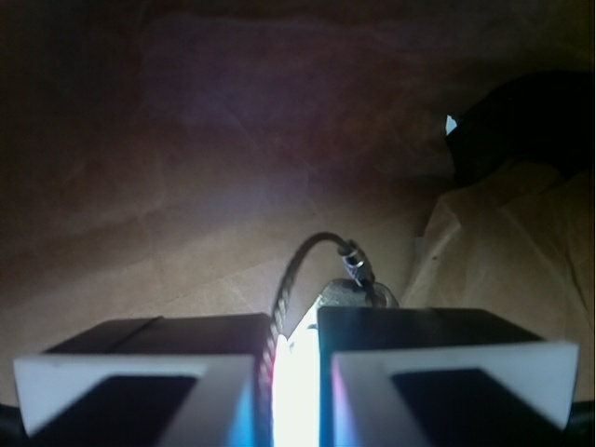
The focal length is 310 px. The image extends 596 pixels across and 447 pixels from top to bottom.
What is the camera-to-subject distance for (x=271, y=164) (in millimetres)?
81

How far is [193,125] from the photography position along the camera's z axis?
0.230 feet

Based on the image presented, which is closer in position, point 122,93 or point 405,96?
point 122,93

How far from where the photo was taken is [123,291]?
7.0cm

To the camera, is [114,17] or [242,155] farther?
[242,155]

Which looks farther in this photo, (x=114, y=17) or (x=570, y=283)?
(x=570, y=283)

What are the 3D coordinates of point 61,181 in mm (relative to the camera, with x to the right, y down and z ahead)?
(-48, -10, 64)

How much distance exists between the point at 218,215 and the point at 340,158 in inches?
1.49

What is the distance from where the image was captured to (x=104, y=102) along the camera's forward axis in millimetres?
60

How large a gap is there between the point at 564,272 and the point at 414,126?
0.06 metres

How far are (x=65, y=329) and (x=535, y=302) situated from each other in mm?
114

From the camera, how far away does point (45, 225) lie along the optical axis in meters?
0.07

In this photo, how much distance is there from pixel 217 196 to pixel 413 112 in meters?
0.06

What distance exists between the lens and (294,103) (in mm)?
75

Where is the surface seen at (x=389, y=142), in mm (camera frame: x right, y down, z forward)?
(32, -25, 90)

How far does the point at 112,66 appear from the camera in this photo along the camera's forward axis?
0.06 meters

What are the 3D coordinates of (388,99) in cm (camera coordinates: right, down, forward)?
(2.8, -3.5, 8.1)

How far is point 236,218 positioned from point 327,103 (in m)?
0.04

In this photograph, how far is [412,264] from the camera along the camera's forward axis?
8.1cm

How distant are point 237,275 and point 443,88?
0.235 feet

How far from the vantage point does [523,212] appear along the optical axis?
8.1cm
